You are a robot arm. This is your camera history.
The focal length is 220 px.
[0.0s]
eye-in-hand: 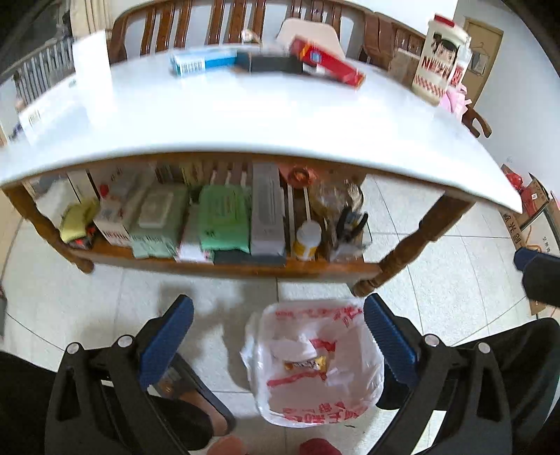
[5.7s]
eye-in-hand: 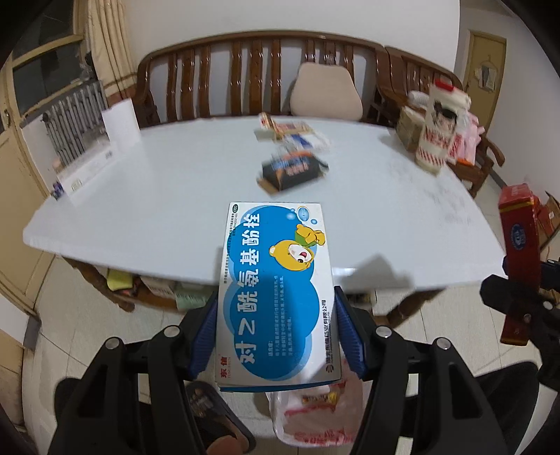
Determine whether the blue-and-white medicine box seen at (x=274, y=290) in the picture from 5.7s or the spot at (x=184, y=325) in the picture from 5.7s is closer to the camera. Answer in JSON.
{"value": "spot at (x=184, y=325) in the picture from 5.7s"}
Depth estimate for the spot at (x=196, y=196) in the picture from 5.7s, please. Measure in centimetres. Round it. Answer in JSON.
{"value_cm": 30}
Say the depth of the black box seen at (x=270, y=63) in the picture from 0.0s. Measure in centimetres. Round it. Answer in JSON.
{"value_cm": 19}
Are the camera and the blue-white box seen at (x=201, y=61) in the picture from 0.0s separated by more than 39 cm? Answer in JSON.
{"value": false}
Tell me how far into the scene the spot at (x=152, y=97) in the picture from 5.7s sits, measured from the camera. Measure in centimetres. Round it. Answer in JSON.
{"value_cm": 112}
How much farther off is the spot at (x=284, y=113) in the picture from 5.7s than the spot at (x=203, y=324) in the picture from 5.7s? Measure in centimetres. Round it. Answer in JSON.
{"value_cm": 111}
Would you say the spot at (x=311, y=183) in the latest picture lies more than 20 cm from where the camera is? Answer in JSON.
{"value": true}
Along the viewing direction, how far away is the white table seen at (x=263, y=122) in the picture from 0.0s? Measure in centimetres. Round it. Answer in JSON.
{"value_cm": 13}
